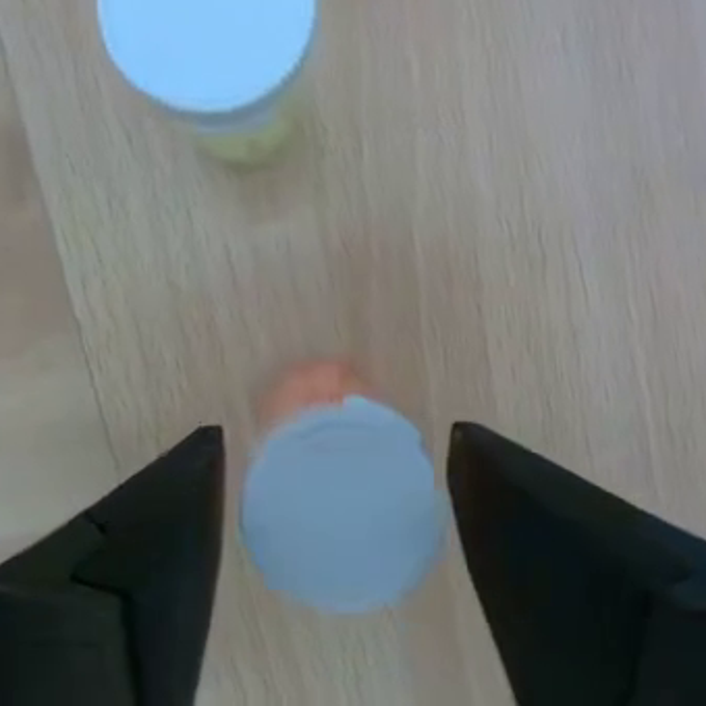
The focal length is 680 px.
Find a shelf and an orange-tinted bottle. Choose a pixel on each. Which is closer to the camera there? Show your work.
Shelf: at (684, 206), depth ≈ 13.8 cm
Orange-tinted bottle: at (335, 503), depth ≈ 8.4 cm
Compare the depths: 8.4 < 13.8
Closer: orange-tinted bottle
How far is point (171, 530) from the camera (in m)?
0.072
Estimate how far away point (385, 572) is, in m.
0.085
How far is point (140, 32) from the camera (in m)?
0.080
